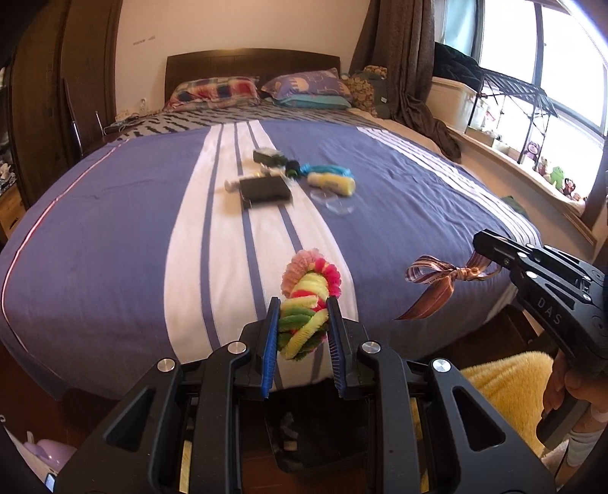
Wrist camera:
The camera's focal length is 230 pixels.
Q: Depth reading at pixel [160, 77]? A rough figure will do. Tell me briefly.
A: It's 128 centimeters away.
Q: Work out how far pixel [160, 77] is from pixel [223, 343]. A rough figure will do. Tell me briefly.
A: The distance is about 214 centimeters.
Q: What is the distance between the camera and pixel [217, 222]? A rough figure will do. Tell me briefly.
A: Its depth is about 29 centimeters.
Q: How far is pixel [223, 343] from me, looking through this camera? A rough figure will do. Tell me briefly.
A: 21 centimeters, roughly.
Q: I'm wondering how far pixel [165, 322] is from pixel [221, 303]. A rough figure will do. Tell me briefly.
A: Close to 6 centimeters.
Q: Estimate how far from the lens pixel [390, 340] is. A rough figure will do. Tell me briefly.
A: 27 centimeters, roughly.
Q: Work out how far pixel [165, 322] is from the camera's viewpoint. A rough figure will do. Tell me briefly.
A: Maybe 19 centimeters.
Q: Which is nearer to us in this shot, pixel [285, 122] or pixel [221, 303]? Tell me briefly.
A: The closer one is pixel [221, 303].
